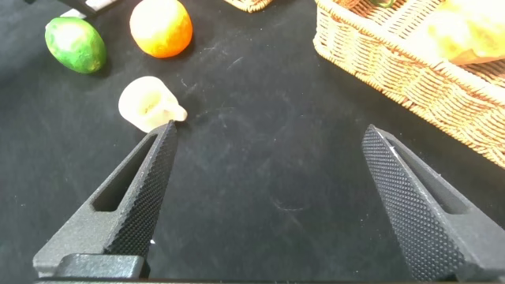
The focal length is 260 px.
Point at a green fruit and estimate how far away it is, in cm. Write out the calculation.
Pixel: (76, 46)
Opposite edges: (59, 61), (92, 28)
Apparent size = sqrt((92 - 59)^2 + (61 - 28)^2) = 47 px
Physical size: about 6.0 cm
Distance from the camera = focal length * physical size / apparent size = 260 * 6.0 / 47 = 33.2 cm
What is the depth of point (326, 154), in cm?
24.8
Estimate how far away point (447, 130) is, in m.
0.227
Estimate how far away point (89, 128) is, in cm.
32.4
